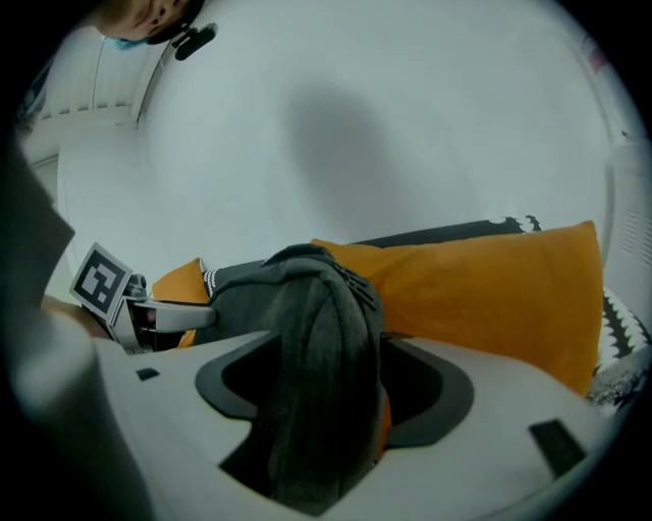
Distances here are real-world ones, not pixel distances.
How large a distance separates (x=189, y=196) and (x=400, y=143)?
39.70 inches

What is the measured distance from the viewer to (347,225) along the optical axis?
0.401 m

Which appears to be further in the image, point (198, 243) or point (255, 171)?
point (198, 243)

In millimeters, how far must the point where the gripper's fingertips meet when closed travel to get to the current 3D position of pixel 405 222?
336

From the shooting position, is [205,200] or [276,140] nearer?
[276,140]

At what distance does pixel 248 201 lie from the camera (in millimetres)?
504

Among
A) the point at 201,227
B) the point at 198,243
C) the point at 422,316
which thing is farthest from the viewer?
the point at 198,243

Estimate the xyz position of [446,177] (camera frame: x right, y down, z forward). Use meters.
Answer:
(0.263, -0.179, 0.264)

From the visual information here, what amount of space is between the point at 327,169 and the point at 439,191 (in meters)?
0.274

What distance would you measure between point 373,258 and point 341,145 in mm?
294

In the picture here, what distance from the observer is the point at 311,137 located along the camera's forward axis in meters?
0.341

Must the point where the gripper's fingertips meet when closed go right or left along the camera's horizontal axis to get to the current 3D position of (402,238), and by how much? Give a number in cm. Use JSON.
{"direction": "right", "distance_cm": 18.9}

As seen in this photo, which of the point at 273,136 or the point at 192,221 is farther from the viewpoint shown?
the point at 192,221

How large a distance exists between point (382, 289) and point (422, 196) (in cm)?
25.3

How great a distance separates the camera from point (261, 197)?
475mm

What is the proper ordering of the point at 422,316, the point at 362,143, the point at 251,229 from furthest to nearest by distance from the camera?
the point at 251,229
the point at 362,143
the point at 422,316

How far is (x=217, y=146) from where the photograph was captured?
1.499 feet

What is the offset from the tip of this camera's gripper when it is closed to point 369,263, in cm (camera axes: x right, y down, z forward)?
(7.3, -4.6, 12.8)

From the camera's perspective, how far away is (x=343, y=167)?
1.132ft

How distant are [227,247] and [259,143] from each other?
1.595ft

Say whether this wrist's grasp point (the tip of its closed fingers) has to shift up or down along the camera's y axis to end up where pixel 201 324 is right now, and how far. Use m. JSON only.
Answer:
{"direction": "down", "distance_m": 0.030}

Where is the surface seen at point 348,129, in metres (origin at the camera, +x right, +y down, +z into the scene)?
(0.052, -0.309, 0.301)

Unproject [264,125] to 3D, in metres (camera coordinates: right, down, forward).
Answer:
(-0.193, -0.411, 0.366)

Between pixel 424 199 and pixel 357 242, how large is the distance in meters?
0.197

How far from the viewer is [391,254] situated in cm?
22.3

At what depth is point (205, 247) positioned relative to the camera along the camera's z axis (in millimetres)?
766

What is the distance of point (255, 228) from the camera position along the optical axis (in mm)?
540
